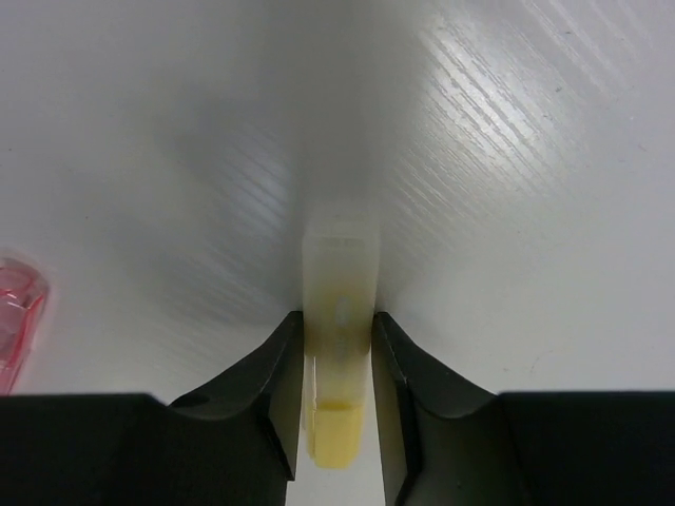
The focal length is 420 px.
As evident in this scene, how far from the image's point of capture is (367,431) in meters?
0.185

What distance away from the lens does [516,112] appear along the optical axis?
10.6 cm

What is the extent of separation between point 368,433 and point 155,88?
0.158 metres

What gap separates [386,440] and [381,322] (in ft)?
0.126

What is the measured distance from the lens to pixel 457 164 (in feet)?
0.375

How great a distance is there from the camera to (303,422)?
0.176 meters

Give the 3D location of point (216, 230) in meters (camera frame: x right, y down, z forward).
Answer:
(-0.040, -0.009, 0.128)

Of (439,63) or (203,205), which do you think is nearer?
(439,63)

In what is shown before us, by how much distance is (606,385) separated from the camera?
164 millimetres

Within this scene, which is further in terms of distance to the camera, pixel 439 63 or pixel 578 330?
pixel 578 330

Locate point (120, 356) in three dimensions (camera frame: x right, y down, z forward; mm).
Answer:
(-88, 39, 162)

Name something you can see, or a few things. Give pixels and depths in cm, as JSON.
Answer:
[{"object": "yellow marker", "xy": [340, 307], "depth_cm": 13.5}]

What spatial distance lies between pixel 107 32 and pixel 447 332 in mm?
134

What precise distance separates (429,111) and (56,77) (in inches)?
3.76

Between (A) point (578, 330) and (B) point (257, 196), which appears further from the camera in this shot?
(A) point (578, 330)

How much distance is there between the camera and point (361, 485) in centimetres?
21.1

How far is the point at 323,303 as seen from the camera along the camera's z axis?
5.27 inches

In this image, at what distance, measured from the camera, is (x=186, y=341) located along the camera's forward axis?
156 millimetres
